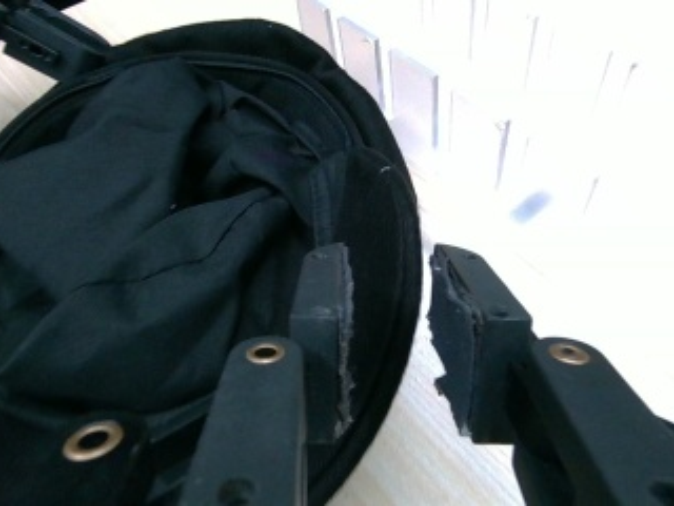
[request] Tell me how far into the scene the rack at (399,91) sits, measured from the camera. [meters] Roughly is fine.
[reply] 0.21 meters
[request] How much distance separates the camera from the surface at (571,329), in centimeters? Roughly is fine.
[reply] 19 centimeters
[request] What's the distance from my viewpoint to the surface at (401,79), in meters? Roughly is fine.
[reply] 0.21 meters
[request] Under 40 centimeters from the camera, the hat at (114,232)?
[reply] yes
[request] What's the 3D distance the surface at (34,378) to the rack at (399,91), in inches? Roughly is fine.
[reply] 7 inches
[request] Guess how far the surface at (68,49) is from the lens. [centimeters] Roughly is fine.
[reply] 24 centimeters
